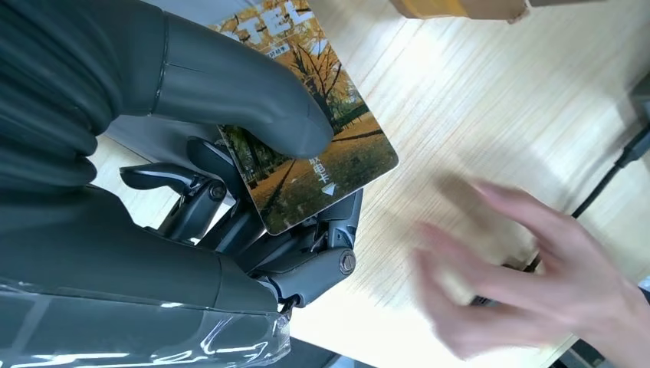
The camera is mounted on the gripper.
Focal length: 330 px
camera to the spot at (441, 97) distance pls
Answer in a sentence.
Looking through the camera, the spot at (441, 97) is about 20.1cm away.
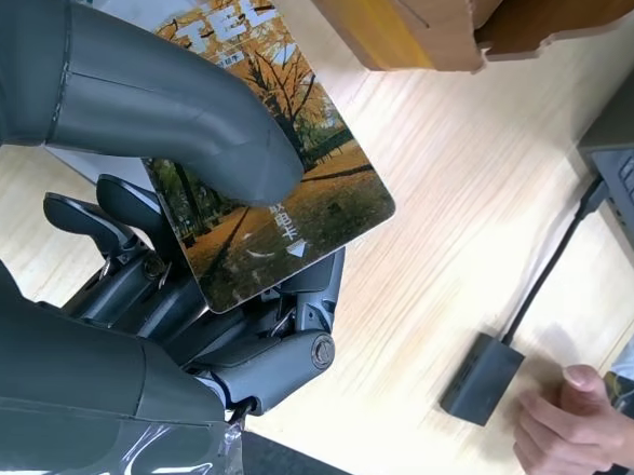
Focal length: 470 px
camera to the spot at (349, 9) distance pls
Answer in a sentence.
Looking through the camera, the spot at (349, 9) is about 22.4cm away.
